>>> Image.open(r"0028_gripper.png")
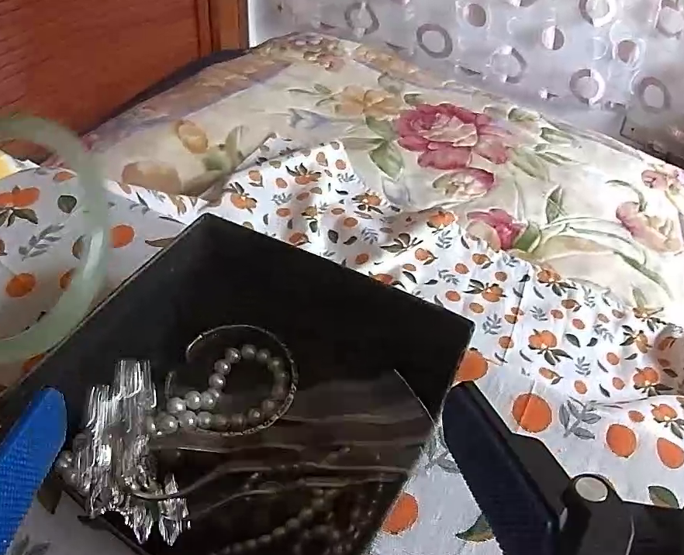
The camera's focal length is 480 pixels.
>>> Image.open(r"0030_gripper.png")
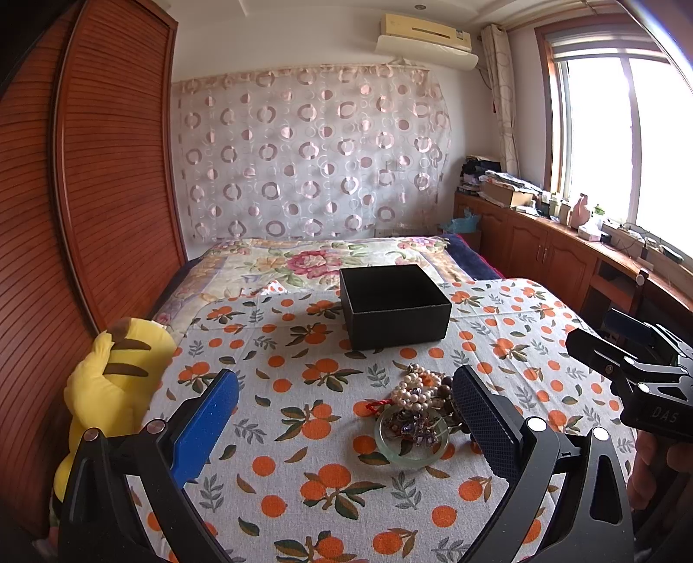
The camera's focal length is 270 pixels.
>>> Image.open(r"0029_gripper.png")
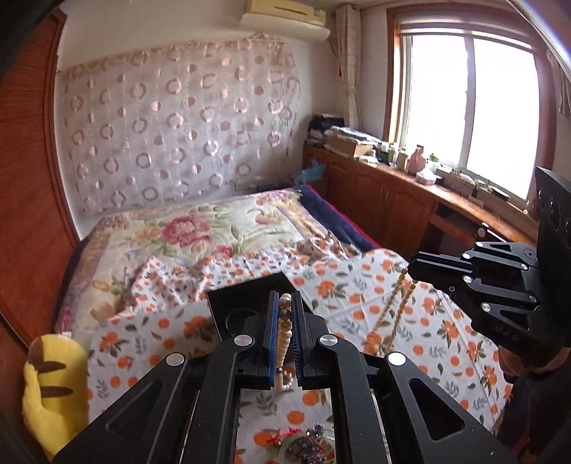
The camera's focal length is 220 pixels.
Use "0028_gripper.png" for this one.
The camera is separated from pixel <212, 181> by 770 millimetres.
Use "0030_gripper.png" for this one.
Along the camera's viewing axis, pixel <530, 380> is 259 millimetres out.
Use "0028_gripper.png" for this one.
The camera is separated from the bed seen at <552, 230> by 762 millimetres.
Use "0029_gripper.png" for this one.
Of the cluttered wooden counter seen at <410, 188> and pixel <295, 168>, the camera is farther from pixel <295, 168>.
